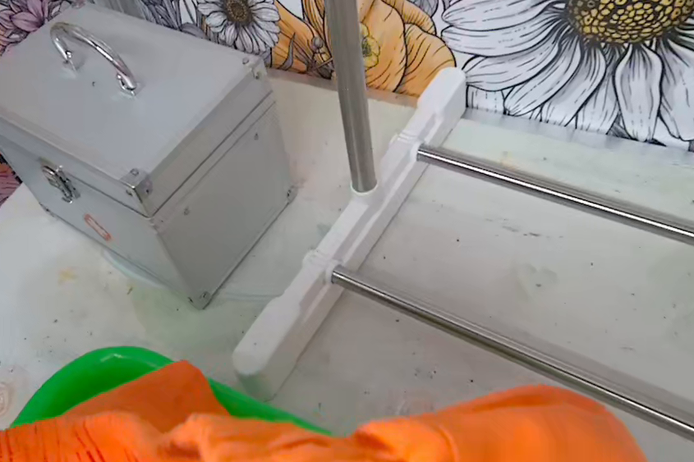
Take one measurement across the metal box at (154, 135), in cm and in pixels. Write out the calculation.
Actual size ≈ 28.9 cm
Edges: (15, 46), (278, 214)
Size in the image = √((278 - 15)² + (214 - 46)²) = 312 px
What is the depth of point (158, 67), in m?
0.48
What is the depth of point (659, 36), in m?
0.50
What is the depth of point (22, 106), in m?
0.47
